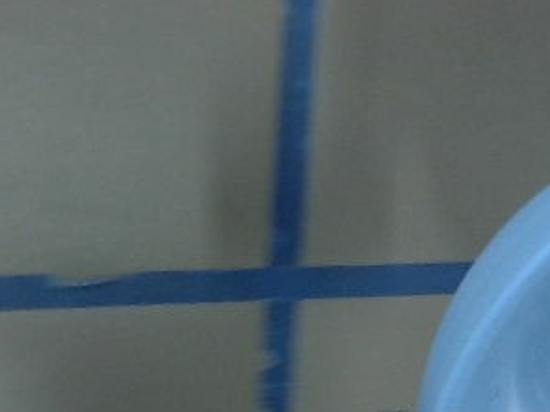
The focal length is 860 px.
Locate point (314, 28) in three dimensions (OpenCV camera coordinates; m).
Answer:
(0.011, -0.050, 0.241)

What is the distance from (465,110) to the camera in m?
0.251

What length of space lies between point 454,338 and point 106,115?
0.119 meters

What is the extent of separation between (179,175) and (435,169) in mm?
75

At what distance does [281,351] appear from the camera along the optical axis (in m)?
0.258

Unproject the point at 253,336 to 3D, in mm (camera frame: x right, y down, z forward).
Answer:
(-6, 39, 256)

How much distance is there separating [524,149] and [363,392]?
0.292 ft

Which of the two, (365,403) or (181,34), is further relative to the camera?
(365,403)

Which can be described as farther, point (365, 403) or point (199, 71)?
point (365, 403)

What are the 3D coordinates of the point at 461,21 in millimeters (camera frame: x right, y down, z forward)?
(54, -53, 246)

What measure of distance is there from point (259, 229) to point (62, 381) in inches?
2.79

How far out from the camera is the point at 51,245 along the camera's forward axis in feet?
0.800

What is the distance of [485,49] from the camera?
248 millimetres

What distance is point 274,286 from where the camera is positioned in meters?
0.254

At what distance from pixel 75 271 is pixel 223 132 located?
0.057m

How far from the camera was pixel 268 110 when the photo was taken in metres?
0.244

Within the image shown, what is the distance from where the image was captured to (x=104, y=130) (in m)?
0.240

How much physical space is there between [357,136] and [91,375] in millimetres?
103

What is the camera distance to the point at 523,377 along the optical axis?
192 millimetres

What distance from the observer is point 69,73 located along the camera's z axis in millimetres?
236
